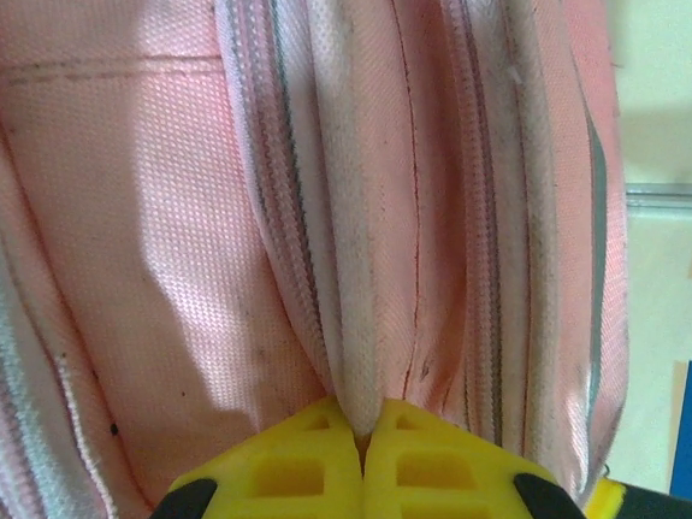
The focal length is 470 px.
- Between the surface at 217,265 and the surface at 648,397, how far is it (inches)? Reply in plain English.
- Approximately 27.5 inches.
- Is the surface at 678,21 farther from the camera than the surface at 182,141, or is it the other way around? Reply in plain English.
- The surface at 678,21 sits farther back.
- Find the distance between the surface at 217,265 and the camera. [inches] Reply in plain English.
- About 3.3 inches.
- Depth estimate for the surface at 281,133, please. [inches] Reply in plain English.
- I'd estimate 2.8 inches.
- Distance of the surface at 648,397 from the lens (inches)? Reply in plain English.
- 24.0 inches, roughly.
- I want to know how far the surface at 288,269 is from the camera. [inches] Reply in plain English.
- Maybe 3.1 inches.
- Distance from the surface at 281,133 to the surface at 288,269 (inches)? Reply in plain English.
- Estimated: 0.9 inches.
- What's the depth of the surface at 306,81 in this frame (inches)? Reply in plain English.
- It's 2.7 inches away.
